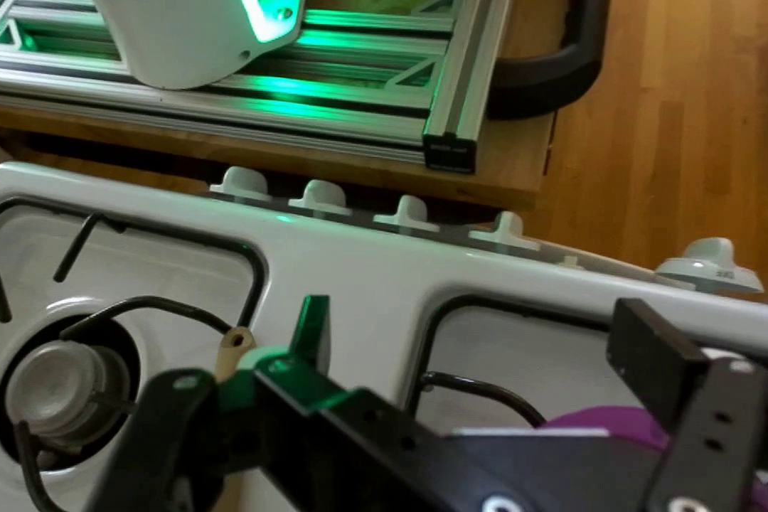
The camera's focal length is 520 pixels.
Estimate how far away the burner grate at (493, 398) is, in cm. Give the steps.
Physical size ≈ 5.9 cm
Edges: (421, 375), (542, 414)
Apparent size = sqrt((542 - 421)^2 + (414 - 375)^2) = 127 px
Distance from the camera = focal length * physical size / apparent size = 520 * 5.9 / 127 = 24.2 cm
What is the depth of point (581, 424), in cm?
18.9
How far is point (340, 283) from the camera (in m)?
0.316
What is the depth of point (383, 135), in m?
0.384
